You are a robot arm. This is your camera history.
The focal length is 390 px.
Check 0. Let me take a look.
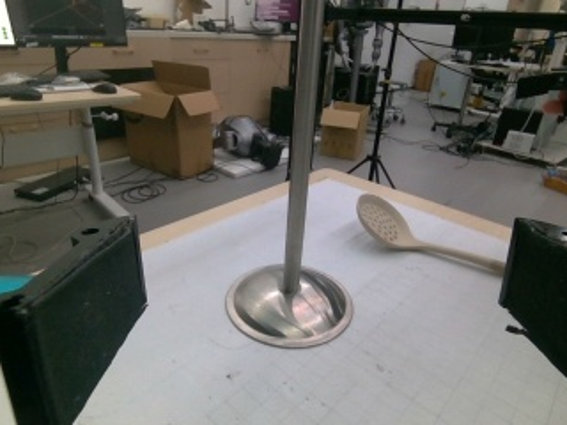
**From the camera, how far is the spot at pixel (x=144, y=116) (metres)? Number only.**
2.36

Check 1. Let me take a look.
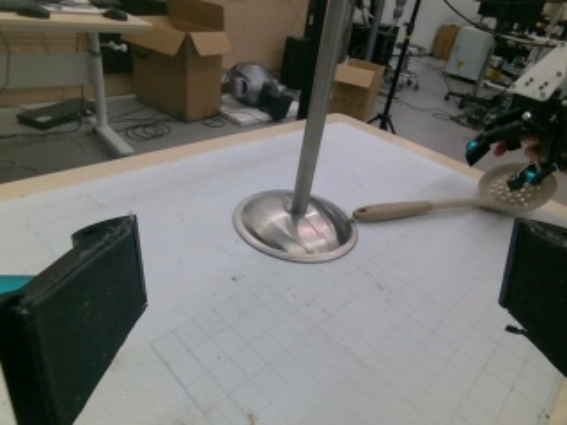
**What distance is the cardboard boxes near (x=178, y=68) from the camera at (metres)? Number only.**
2.21

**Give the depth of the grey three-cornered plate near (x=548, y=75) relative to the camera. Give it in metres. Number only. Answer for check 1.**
0.46

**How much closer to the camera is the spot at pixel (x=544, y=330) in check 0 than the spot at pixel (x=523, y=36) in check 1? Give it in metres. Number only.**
3.46

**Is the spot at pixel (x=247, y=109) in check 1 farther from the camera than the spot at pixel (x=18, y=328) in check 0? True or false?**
true

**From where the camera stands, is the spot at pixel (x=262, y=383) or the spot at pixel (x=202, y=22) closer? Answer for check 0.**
spot at pixel (x=262, y=383)

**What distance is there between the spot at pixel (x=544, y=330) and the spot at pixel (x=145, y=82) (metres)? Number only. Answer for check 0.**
2.75

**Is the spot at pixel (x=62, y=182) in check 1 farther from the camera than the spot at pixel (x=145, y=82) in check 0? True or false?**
false

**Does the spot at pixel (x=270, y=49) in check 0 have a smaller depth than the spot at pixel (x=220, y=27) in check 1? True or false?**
false

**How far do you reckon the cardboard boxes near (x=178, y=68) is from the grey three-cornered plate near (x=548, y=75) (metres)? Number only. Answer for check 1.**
2.09

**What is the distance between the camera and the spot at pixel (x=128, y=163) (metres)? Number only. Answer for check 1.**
0.53

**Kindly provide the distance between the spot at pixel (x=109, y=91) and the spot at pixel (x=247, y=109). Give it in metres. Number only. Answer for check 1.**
0.90

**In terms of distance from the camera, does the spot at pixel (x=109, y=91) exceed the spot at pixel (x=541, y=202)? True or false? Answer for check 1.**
true

